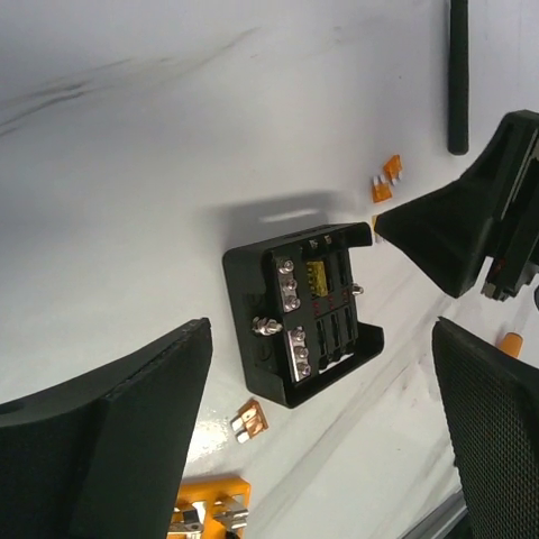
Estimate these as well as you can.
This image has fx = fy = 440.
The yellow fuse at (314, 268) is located nine centimetres from the end effector's fingertips.
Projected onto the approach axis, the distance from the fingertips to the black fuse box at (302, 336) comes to four centimetres.
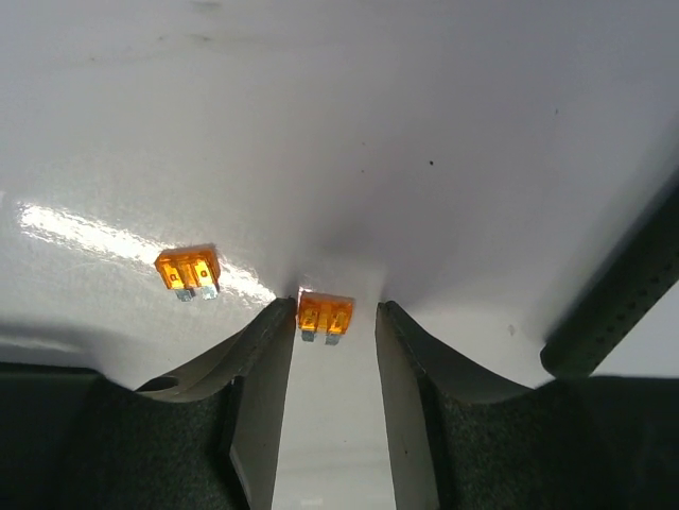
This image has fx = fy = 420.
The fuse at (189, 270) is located five centimetres from the end effector's fingertips.
